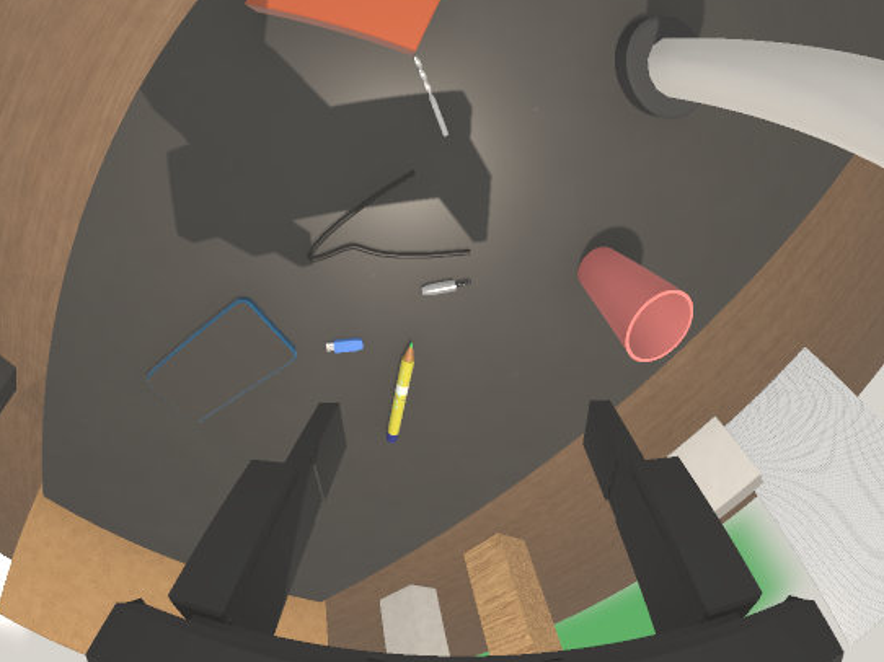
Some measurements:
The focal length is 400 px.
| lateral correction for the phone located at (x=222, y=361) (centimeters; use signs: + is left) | +21.8 |
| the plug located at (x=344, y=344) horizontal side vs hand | left |
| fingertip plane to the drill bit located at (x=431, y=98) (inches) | 5.7 |
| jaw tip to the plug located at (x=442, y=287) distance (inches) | 7.0 |
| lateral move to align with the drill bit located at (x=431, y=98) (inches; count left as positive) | +0.9 |
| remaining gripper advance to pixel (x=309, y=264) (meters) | 0.155 |
